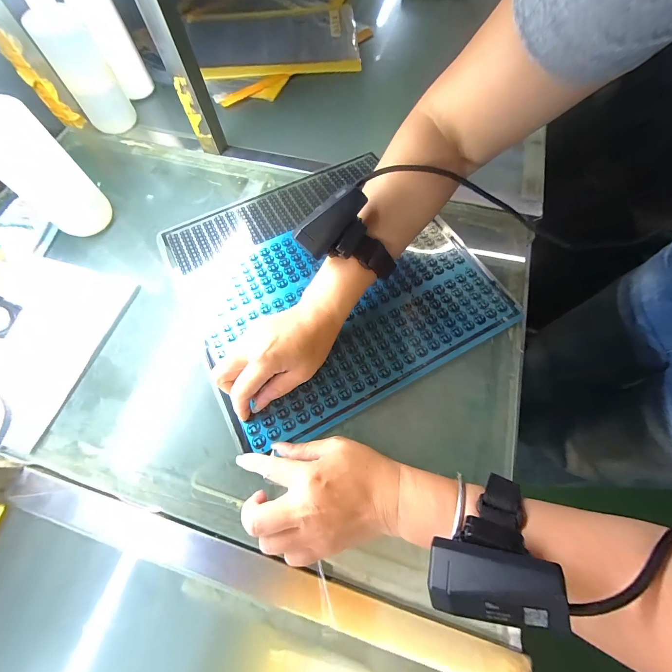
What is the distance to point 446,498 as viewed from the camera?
0.23m

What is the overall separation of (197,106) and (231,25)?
466mm

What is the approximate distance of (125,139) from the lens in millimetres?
497

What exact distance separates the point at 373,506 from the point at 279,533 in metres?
0.08

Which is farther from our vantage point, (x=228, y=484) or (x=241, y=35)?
(x=241, y=35)

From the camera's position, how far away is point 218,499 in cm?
29.0

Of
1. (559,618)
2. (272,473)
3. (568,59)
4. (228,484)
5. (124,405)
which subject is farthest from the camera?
(124,405)

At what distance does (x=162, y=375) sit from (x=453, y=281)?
0.37 m

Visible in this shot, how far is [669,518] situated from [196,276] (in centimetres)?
103.6

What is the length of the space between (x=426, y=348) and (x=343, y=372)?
9.9cm

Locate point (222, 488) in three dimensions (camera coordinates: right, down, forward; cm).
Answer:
(-11.2, 14.9, 29.3)

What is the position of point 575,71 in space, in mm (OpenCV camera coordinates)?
(159, -175, 196)

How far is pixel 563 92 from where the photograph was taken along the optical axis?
22.0 centimetres

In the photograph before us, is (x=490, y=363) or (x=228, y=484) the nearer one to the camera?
(x=228, y=484)

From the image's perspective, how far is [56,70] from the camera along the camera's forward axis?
444mm

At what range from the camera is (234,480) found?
0.964 feet

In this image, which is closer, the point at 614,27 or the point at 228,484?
the point at 614,27

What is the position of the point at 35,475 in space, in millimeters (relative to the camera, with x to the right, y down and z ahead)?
(-302, 139, 300)

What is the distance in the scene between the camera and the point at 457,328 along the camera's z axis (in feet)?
1.14

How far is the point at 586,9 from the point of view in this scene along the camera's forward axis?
17.0 centimetres

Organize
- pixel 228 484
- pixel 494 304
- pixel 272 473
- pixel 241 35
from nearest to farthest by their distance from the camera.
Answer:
pixel 272 473 < pixel 228 484 < pixel 494 304 < pixel 241 35

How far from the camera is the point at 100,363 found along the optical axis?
34.0cm

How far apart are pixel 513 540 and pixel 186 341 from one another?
0.36 meters
